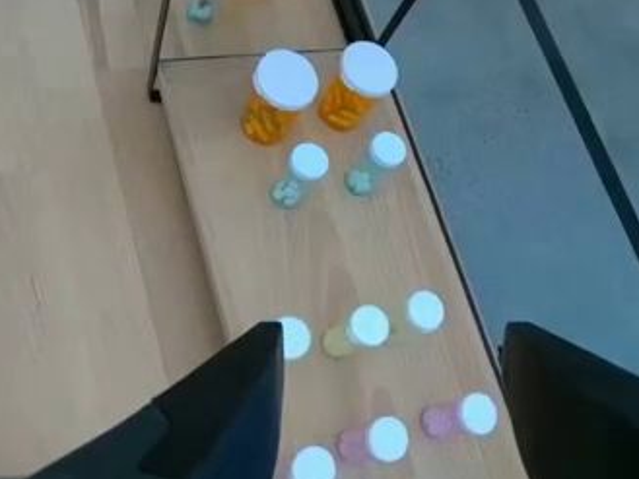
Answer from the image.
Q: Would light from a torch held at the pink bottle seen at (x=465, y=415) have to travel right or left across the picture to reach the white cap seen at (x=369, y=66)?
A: left
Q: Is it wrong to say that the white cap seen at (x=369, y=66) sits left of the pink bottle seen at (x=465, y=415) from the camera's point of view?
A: no
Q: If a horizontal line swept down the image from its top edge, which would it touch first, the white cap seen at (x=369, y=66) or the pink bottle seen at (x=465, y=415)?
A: the white cap
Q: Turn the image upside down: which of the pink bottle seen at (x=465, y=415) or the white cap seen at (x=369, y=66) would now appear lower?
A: the white cap
